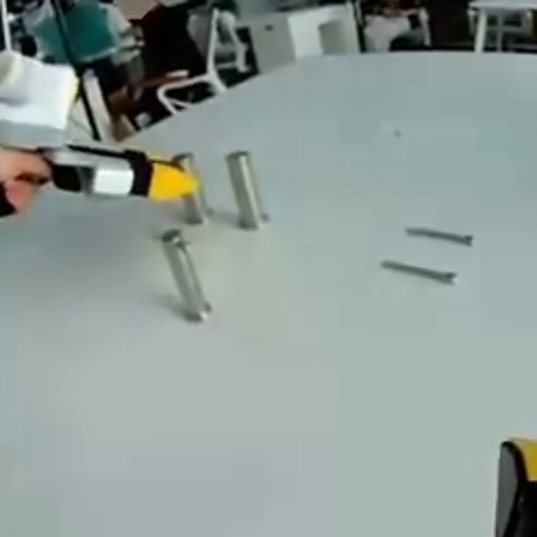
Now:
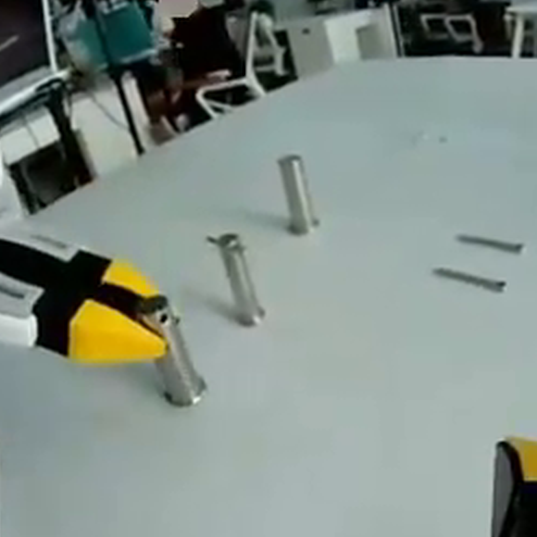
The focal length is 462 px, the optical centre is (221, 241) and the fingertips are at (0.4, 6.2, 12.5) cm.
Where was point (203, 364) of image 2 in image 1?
[151, 361]
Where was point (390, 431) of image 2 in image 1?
[339, 426]
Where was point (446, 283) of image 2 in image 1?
[395, 276]
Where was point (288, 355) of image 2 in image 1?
[235, 352]
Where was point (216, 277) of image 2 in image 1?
[161, 273]
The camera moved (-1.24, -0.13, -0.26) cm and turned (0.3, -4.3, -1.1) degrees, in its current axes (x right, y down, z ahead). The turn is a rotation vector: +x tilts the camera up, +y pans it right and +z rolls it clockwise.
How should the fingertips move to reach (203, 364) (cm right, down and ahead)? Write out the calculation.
Same point in image 1: (151, 361)
Lens distortion: too large to triangulate
Depth by eye ≈ 28.1 cm
Right of the camera = (x − centre x) × depth / focal length = (203 − 221) × 28.1 / 462 = -1.1 cm
Down from the camera = (y − centre y) × depth / focal length = (364 − 241) × 28.1 / 462 = 7.5 cm
Offset = (right, down, depth) − fingertips = (-1.1, 7.5, 28.1) − (0.4, 6.2, 12.5) = (-1.5, 1.3, 15.6) cm
Between the fingers? no
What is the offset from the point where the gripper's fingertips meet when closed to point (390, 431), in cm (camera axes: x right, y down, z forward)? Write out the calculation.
Same point in image 1: (339, 426)
Lens distortion: too large to triangulate
Depth by eye ≈ 19.8 cm
Right of the camera ≈ 8.1 cm
Down from the camera ≈ 9.1 cm
Offset = (right, down, depth) − fingertips = (8.1, 9.1, 19.8) − (0.4, 6.2, 12.5) = (7.7, 2.9, 7.3) cm
Between the fingers? no
